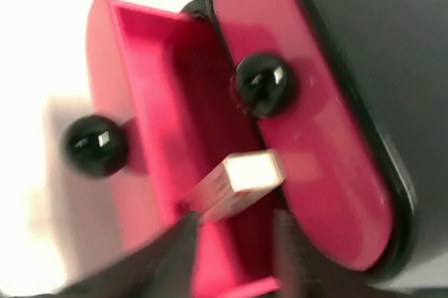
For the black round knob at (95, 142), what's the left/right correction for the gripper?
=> Left: 64 millimetres.
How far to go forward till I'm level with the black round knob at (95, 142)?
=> 39 millimetres.
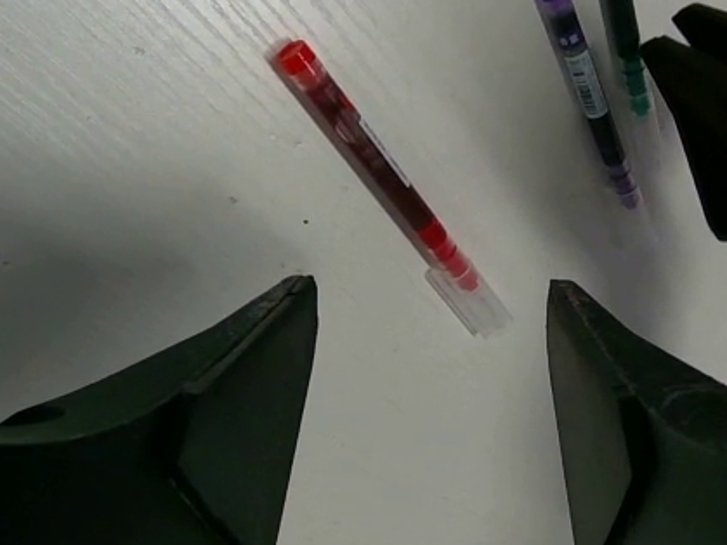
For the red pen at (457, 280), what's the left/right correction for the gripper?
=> Right: 6 millimetres.
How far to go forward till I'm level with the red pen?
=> 58 millimetres.
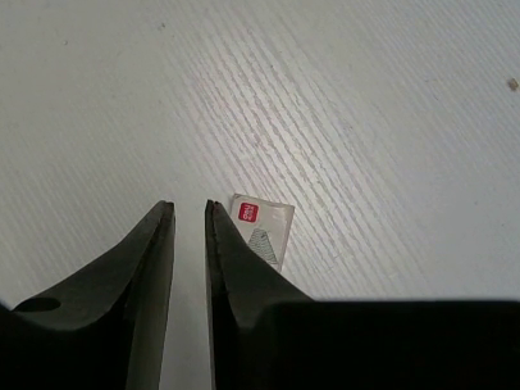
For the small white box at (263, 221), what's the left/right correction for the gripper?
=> Right: 31 millimetres.
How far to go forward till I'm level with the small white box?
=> 47 millimetres.
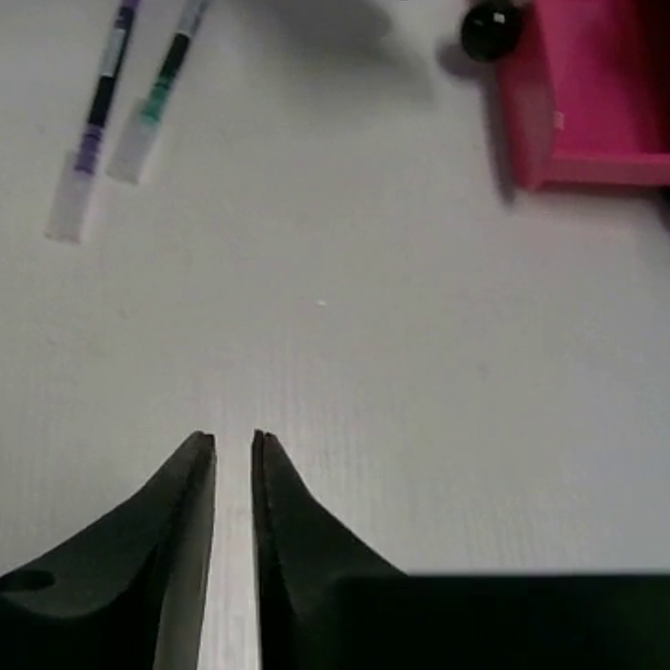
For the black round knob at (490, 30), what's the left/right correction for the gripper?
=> Right: 116 millimetres.
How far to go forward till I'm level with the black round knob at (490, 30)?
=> 272 millimetres.
